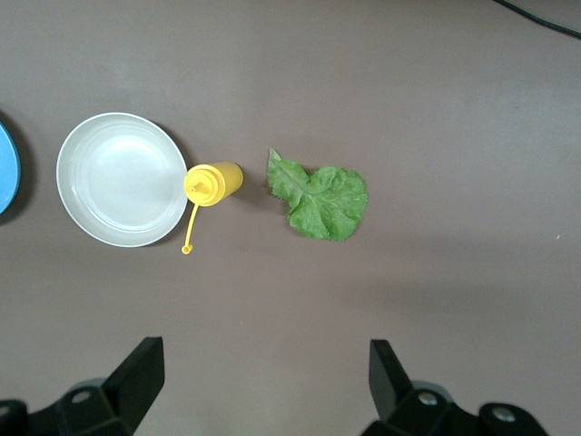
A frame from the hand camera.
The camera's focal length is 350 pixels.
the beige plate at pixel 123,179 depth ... 53.2 cm
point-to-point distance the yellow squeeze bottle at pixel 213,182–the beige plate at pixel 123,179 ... 22.4 cm
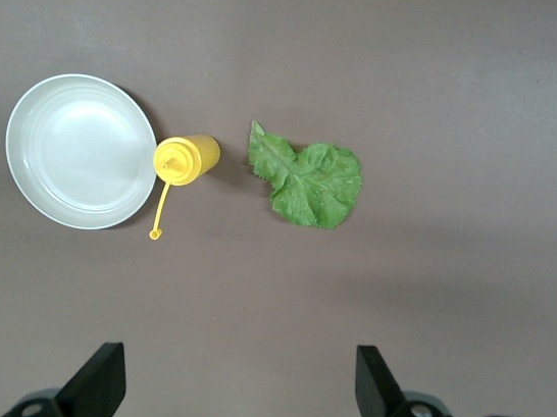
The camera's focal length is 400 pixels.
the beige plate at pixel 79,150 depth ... 51.5 cm
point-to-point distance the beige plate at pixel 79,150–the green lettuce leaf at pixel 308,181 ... 30.6 cm
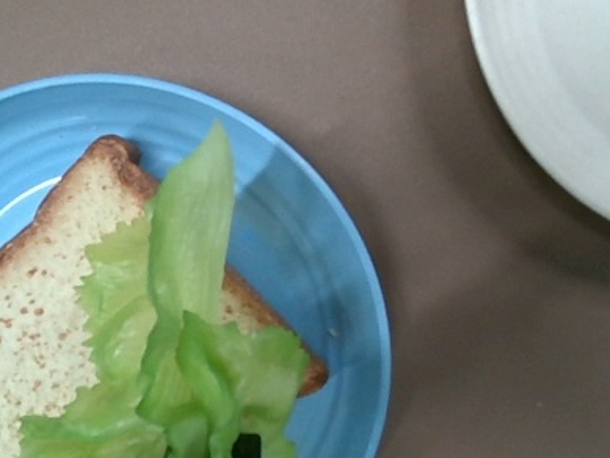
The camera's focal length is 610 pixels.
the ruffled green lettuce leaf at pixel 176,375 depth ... 14.0 cm
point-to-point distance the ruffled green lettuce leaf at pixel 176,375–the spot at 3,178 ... 12.1 cm
